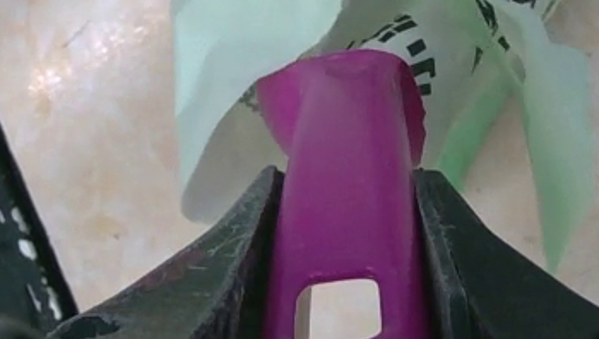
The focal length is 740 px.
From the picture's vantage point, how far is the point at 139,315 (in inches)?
3.20

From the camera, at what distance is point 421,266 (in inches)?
4.33

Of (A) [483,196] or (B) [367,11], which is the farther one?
(A) [483,196]

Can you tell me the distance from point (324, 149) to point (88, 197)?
0.993ft

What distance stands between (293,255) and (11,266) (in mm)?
339

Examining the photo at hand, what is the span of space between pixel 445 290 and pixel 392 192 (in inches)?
1.23

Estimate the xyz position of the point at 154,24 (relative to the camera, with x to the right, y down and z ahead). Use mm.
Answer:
(-78, -79, 406)

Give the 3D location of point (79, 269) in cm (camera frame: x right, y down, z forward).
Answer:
(-11.3, 5.0, 40.7)

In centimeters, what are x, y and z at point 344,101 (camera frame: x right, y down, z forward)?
(0.9, -1.3, 13.9)

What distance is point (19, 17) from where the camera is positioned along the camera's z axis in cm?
42.3

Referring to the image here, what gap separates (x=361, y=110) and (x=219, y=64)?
0.199 feet

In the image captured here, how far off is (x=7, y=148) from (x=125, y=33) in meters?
0.092

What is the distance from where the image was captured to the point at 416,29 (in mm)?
179

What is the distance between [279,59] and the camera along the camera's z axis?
17.3 cm

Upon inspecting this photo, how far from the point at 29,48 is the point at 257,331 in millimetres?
369

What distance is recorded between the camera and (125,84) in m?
0.408

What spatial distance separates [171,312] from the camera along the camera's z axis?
0.272ft

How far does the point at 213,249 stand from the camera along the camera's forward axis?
0.340ft

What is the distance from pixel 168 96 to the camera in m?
0.402
